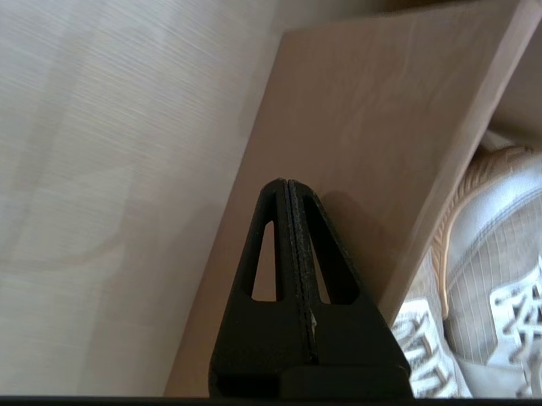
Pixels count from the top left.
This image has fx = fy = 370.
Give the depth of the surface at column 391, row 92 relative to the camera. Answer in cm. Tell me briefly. The distance from the camera to the surface at column 391, row 92 is 11.3 centimeters.
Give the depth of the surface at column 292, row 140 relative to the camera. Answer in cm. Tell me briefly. The distance from the camera to the surface at column 292, row 140 is 15.9 centimeters.
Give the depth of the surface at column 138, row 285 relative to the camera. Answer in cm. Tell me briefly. The distance from the camera to the surface at column 138, row 285 is 19.6 centimeters.
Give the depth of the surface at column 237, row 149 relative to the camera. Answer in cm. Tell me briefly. The distance from the camera to the surface at column 237, row 149 is 19.8 centimeters.
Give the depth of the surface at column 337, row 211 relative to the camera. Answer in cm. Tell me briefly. The distance from the camera to the surface at column 337, row 211 is 12.4 centimeters.
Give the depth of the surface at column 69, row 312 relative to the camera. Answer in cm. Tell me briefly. The distance from the camera to the surface at column 69, row 312 is 18.3 centimeters.
